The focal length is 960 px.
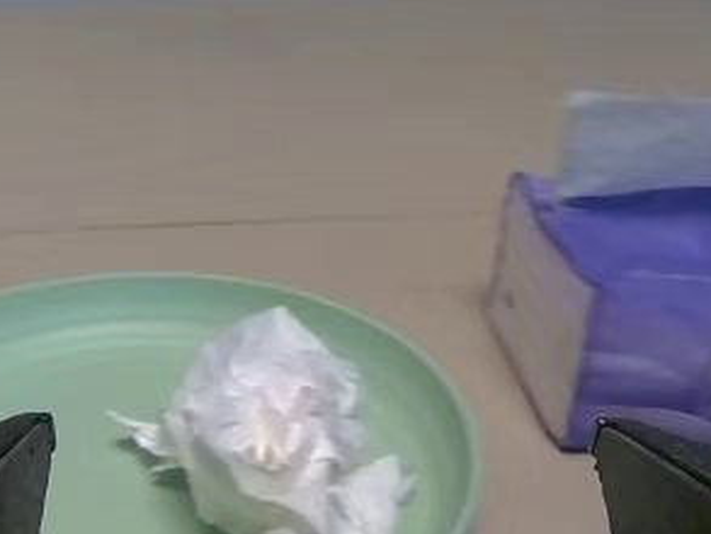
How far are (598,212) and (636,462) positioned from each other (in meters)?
0.208

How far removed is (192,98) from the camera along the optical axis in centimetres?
65.4

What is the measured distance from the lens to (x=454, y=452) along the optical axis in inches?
9.96

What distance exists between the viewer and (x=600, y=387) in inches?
11.40

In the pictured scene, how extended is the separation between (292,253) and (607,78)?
1.259ft

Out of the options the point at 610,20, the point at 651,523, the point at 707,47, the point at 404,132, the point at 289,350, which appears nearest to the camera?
the point at 651,523

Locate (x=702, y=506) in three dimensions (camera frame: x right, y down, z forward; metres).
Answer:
(0.034, 0.024, 0.097)

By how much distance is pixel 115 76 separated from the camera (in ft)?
2.315

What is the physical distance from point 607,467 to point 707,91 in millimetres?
640

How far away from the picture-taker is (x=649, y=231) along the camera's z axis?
305mm

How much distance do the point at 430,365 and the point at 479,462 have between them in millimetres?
47

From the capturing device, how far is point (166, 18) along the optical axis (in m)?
0.907

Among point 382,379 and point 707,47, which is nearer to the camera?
point 382,379

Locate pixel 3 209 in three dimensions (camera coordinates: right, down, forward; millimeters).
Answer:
(-175, -29, 464)

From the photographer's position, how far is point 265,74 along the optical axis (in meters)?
0.719

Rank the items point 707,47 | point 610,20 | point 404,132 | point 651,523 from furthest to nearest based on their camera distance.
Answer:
1. point 610,20
2. point 707,47
3. point 404,132
4. point 651,523

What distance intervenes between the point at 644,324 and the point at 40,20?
771mm

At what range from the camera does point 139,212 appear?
466mm

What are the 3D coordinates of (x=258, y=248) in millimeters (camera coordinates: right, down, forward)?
(-44, -8, 432)

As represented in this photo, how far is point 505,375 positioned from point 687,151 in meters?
0.094

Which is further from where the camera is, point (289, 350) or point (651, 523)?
point (289, 350)

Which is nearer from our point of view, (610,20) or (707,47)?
(707,47)

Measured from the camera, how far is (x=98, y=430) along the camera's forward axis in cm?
28.2
